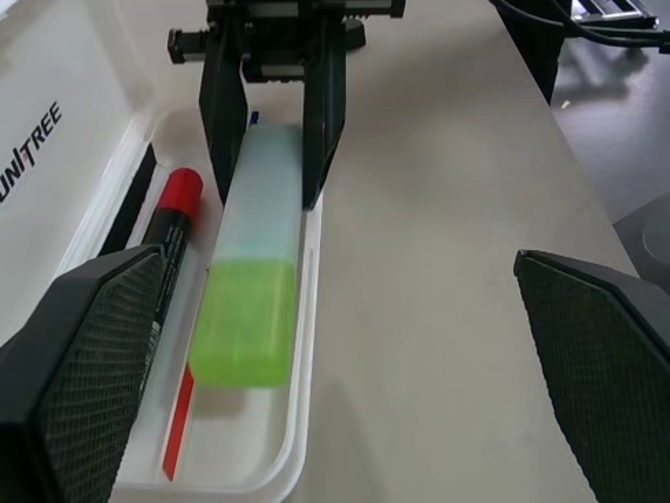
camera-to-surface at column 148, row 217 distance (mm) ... 226
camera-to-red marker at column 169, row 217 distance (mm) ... 222
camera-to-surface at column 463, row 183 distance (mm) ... 251
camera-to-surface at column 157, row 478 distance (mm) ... 154
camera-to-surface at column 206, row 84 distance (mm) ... 198
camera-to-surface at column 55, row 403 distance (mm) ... 59
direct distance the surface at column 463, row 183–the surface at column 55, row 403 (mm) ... 217
